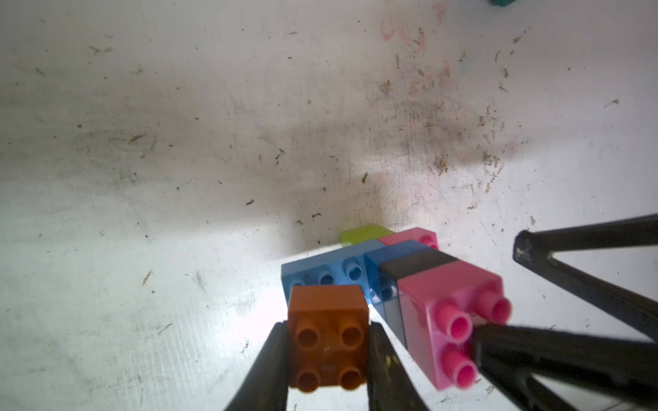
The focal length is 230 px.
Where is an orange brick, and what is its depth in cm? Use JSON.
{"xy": [328, 338], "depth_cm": 8.6}
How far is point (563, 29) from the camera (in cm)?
21.6
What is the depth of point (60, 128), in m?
0.144
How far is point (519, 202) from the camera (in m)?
0.221
